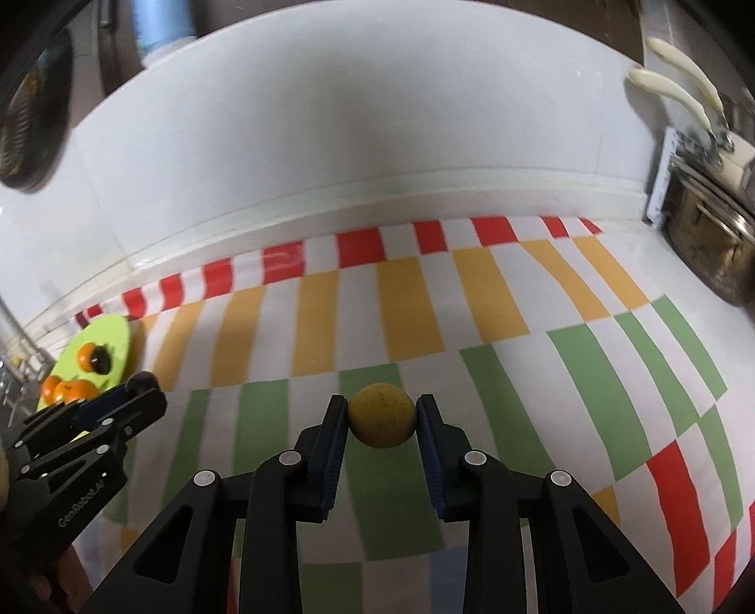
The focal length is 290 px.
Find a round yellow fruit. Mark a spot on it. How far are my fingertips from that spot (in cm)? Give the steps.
Where the fingertips would meet: pixel (384, 405), depth ≈ 12.9 cm
Round yellow fruit: pixel (381, 414), depth ≈ 10.4 cm
Ahead = object depth - fingertip depth = 10.4 - 12.9 = -2.5 cm
Right of the fingertips ≈ -0.1 cm
Down from the fingertips ≈ -0.4 cm
Straight-line distance = √(ahead² + right² + down²) = √((-2.5)² + (-0.1)² + (-0.4)²) = 2.5 cm
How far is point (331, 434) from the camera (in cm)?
8.8
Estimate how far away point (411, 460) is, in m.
0.139
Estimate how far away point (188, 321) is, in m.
0.237
